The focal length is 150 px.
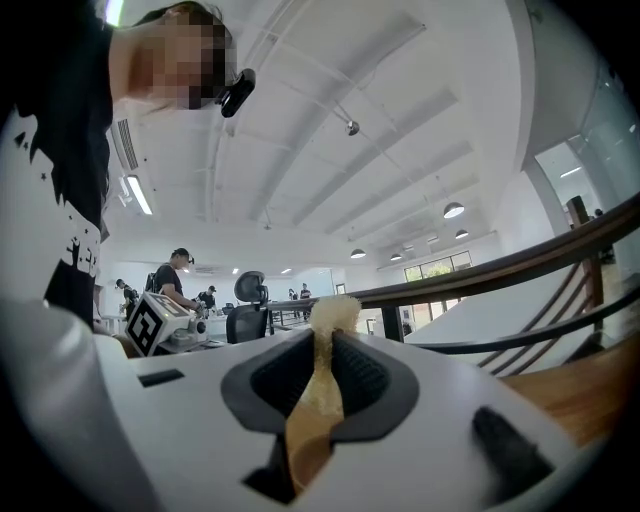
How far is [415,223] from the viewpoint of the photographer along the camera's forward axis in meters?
5.869

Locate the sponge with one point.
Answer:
(333, 312)

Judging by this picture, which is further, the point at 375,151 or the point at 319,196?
the point at 319,196

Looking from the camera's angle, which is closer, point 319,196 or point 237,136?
point 237,136

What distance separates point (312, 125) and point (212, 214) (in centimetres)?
342.6

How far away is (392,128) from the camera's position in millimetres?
2365

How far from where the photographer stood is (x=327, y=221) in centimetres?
574.9

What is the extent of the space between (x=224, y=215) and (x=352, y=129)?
4289mm

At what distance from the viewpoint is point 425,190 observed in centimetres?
406.7

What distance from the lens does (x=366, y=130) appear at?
7.960 feet

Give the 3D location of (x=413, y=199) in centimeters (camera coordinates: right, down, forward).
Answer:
(307.7, -192.7, 456.6)

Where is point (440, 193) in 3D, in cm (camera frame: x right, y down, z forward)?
(395.8, -210.9, 416.2)

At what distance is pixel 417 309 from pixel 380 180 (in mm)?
7266

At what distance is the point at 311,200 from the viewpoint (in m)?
4.553

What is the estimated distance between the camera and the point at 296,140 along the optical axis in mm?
2461

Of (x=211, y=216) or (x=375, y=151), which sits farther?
(x=211, y=216)

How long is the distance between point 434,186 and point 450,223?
236.7 centimetres

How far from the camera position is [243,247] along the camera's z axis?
4.796 m
